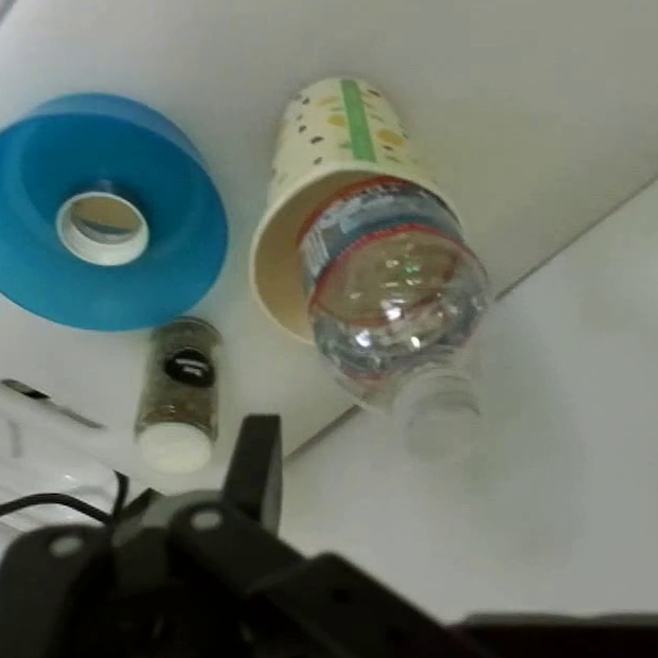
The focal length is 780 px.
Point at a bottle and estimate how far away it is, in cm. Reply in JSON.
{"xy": [393, 273], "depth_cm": 23.7}
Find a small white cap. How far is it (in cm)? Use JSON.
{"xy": [172, 443], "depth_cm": 39.9}
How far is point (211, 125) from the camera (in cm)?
37.5
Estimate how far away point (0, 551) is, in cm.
57.0
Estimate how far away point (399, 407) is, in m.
0.234
